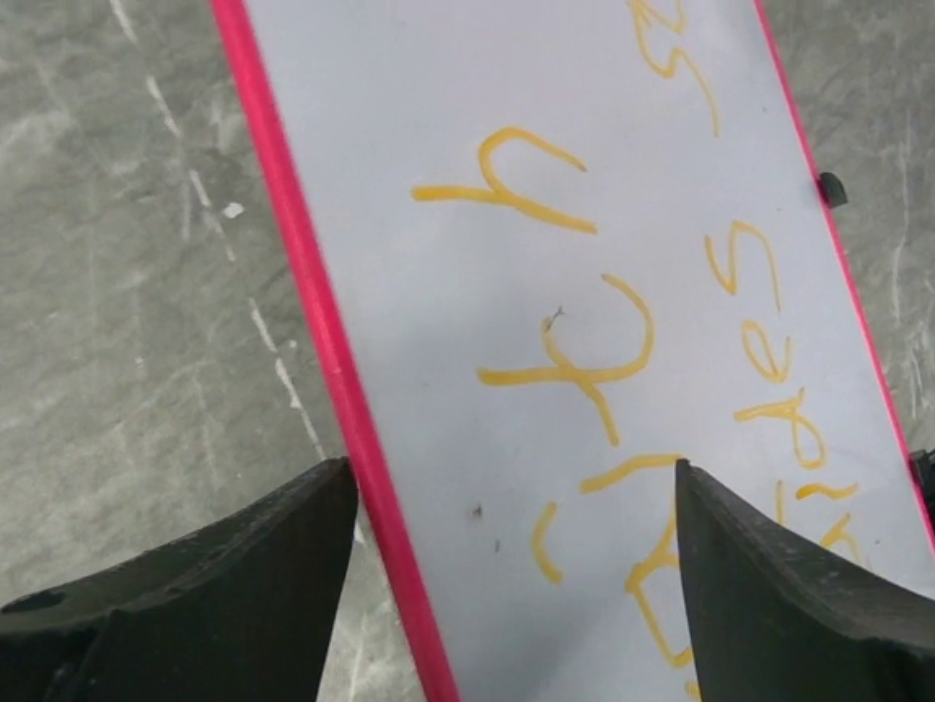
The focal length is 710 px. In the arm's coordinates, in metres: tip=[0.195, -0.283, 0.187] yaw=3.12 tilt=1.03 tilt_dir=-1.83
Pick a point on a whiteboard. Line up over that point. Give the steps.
Whiteboard: pixel (587, 316)
Going straight down, the gripper lands at: (498, 476)
Offset right in the image ≈ 0.032 m
Offset up in the image ≈ 0.044 m
Image right, in the arm's axes = (cos(yaw), sin(yaw)) = (cos(3.12), sin(3.12)) = (-1.000, 0.022)
Image up, in the arm's axes = (-sin(yaw), cos(yaw)) = (-0.022, -1.000)
Move = offset right × image right + offset up × image up = 0.032 × (-1.000, 0.022) + 0.044 × (-0.022, -1.000) = (-0.033, -0.043) m
Goal = tip + move = (0.195, -0.283) + (-0.033, -0.043) = (0.162, -0.326) m
Distance to move = √((-0.033)² + (-0.043)²) = 0.054 m
Lined up already (within 0.02 m)? 0.054 ≥ 0.02, so no
